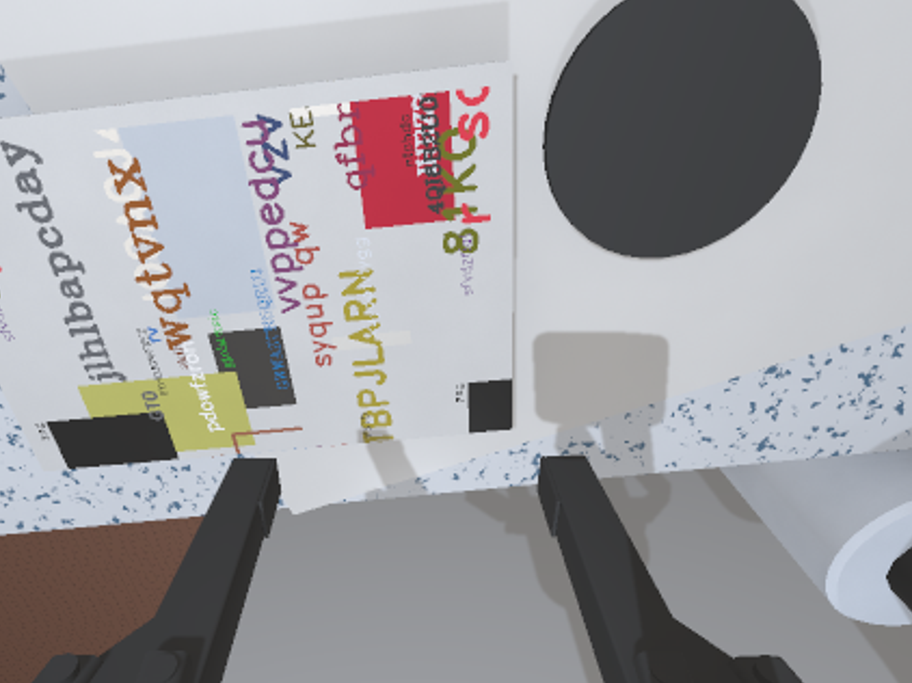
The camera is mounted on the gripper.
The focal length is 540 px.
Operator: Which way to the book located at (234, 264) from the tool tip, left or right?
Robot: left
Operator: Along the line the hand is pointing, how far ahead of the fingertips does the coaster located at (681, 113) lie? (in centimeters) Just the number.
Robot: 9.0
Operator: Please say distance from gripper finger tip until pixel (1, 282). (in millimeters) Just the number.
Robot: 163
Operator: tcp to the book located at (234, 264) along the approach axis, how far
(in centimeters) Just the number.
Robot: 7.9
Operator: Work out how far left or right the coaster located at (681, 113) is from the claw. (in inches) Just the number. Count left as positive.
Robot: -3.4
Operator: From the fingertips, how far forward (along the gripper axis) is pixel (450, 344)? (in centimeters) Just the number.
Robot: 8.2
